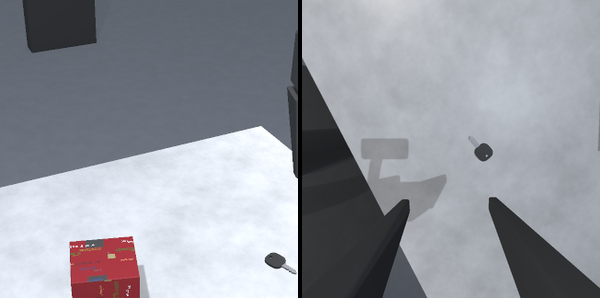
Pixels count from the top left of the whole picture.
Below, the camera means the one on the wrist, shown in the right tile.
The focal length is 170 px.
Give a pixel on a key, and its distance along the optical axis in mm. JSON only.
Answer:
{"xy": [481, 150], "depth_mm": 238}

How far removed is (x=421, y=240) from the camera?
0.267 metres

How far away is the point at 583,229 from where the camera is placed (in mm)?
261

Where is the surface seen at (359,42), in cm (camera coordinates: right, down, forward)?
(-12.0, -14.1, 21.9)

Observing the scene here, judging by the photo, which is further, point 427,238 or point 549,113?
point 427,238

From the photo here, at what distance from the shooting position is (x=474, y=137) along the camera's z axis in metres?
0.238

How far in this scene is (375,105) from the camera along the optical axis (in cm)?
23.2

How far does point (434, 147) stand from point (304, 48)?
8.50 inches

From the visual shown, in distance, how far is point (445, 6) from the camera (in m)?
0.210

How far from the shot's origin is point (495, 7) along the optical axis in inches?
8.27

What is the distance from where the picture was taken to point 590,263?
0.891 ft

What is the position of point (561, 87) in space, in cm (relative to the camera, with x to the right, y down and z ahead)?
(15.2, -8.5, 22.5)

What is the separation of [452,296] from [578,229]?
0.783 ft

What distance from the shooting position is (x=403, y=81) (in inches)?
8.91

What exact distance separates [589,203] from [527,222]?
0.321ft

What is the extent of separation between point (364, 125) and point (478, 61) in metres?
0.182

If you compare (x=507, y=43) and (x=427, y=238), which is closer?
(x=507, y=43)
